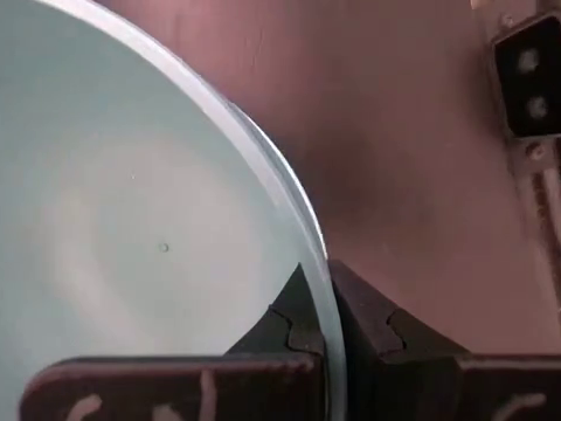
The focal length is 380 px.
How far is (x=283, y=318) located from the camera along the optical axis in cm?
7.0

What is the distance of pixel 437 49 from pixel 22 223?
0.600 feet

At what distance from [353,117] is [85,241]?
0.407 feet

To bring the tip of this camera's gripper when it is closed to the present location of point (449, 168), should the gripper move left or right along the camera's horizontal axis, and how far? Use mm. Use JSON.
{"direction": "right", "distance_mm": 67}

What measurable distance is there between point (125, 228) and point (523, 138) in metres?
0.164

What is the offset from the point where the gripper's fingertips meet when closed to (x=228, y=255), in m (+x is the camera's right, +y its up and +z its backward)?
(-0.030, 0.005, -0.018)

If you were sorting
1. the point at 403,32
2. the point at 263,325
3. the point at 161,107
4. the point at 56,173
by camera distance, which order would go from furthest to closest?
the point at 403,32, the point at 56,173, the point at 161,107, the point at 263,325

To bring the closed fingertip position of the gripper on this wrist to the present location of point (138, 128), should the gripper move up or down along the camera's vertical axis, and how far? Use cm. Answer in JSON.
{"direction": "up", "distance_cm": 4.5}

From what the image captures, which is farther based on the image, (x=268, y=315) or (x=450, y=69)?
(x=450, y=69)

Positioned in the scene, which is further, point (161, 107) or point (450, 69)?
point (450, 69)

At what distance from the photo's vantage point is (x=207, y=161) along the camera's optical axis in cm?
11.5

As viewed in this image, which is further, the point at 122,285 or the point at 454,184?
the point at 454,184

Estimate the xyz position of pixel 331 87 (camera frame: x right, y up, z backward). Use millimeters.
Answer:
(23, 57, -174)

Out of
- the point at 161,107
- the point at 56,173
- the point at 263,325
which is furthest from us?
the point at 56,173

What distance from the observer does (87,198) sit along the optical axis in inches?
5.33

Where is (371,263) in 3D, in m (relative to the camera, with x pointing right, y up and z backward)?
(0.044, -0.026, -0.184)

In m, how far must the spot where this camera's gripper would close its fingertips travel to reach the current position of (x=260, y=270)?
0.022

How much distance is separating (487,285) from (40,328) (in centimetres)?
19.5

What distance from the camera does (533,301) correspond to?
0.594 feet

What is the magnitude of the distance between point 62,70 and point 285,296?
8.8 centimetres

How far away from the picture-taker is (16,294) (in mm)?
139

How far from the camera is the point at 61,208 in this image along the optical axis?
13.7cm

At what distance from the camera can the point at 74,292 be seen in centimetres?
14.5

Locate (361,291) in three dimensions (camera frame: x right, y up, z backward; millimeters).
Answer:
(18, -18, -83)

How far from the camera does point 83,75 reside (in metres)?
0.106

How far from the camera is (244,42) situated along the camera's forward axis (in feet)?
0.570

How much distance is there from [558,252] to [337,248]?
0.347 feet
